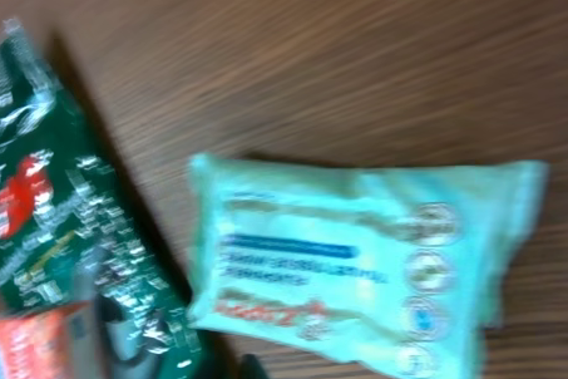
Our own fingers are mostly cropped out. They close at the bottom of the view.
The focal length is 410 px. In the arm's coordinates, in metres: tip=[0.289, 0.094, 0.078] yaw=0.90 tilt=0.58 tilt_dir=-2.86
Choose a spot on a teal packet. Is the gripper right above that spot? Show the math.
Teal packet: at (352, 257)
Going straight down, the gripper lands at: (314, 299)
Offset right in the image ≈ 0.014 m
Offset up in the image ≈ 0.018 m
Image right, in the arm's axes = (cos(yaw), sin(yaw)) = (cos(0.90), sin(0.90)) = (0.622, 0.783)
Image up, in the arm's axes = (-sin(yaw), cos(yaw)) = (-0.783, 0.622)
Move = offset right · image right + offset up · image up = 0.014 · (0.622, 0.783) + 0.018 · (-0.783, 0.622) = (-0.005, 0.022) m
Target = tip + move = (0.289, 0.094) + (-0.005, 0.022) = (0.284, 0.116) m
Distance to move = √((-0.005)² + 0.022²) = 0.023 m
Lined up (within 0.02 m)? 0.023 ≥ 0.02, so no
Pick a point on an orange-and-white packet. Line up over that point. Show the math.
Orange-and-white packet: at (43, 373)
Going straight down, the gripper lands at: (314, 299)
Offset right in the image ≈ -0.140 m
Offset up in the image ≈ -0.058 m
Image right, in the arm's axes = (cos(yaw), sin(yaw)) = (cos(0.90), sin(0.90)) = (0.622, 0.783)
Image up, in the arm's axes = (-sin(yaw), cos(yaw)) = (-0.783, 0.622)
Move = offset right · image right + offset up · image up = -0.140 · (0.622, 0.783) + (-0.058) · (-0.783, 0.622) = (-0.042, -0.146) m
Target = tip + move = (0.289, 0.094) + (-0.042, -0.146) = (0.247, -0.052) m
Distance to move = √((-0.042)² + (-0.146)²) = 0.152 m
Lined up before the move (within 0.02 m)? 0.152 ≥ 0.02, so no
